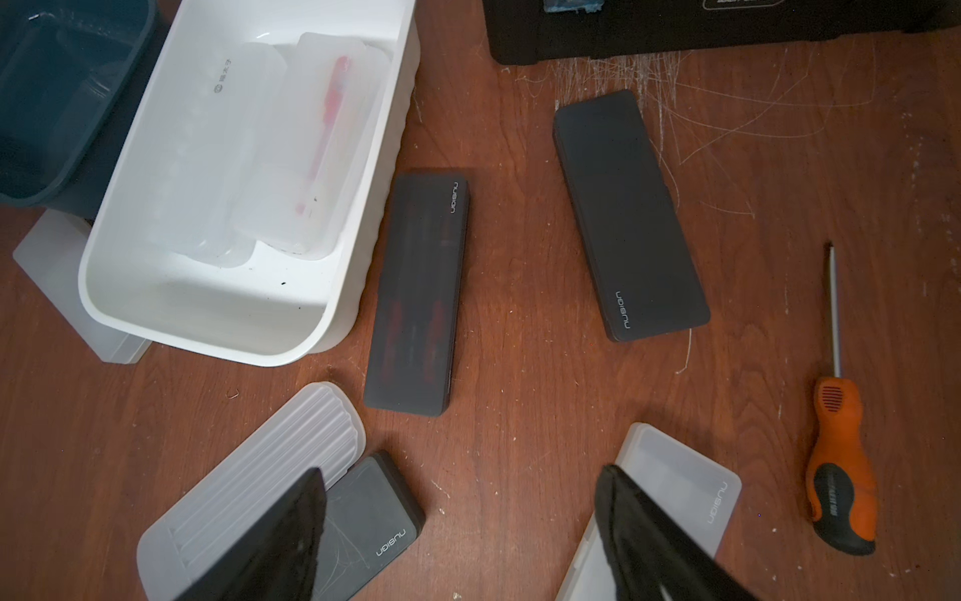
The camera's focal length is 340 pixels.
sideways + vertical offset from gripper axis to the black toolbox near [677, 32]
Answer in centimetres. Use signs: + is left and up.
(-18.2, +14.8)

Which way is the orange-handled screwdriver near [836, 457] from the gripper, left or right?
right

Q: lateral offset of the ribbed frosted case near [250, 495] from the end effector's fingertips. Answer in centimetres. Count left as positive.
+18.1

left or right to line up w/ the white storage box near [207, 312]?
left

what move, relative to the hand itself, reaches the red pen near [333, 103]
Answer in centimetres. Count left and up and forward as positive.
(+12.1, +9.7, +28.3)

can u tell if the black pencil case near [416, 295] is left or right of gripper
left

